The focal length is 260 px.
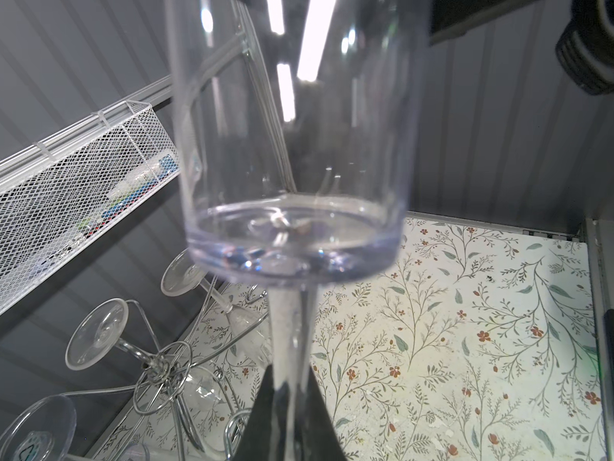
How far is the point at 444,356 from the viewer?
18.43 inches

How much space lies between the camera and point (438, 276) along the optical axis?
57.6 centimetres

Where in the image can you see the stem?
(292, 332)

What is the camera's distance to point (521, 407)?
0.400 m

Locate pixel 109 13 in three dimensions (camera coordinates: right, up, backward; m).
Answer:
(-0.341, 0.350, -0.419)

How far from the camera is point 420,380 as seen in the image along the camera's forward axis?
1.483 feet

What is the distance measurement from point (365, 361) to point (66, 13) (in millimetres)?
737

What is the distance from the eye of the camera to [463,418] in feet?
1.331

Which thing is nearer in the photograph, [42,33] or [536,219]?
[42,33]

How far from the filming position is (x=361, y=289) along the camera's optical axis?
0.597m

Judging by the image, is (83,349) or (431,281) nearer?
(83,349)

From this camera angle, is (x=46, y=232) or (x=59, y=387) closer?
(x=46, y=232)

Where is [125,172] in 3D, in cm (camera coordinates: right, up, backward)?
(-29.7, 8.8, -40.1)

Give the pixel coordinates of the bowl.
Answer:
(293,159)

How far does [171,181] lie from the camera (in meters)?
0.567

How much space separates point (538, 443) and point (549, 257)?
0.322 metres

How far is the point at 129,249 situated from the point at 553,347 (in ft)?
2.551

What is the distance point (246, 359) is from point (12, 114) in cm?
55.4

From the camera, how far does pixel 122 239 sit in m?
0.499
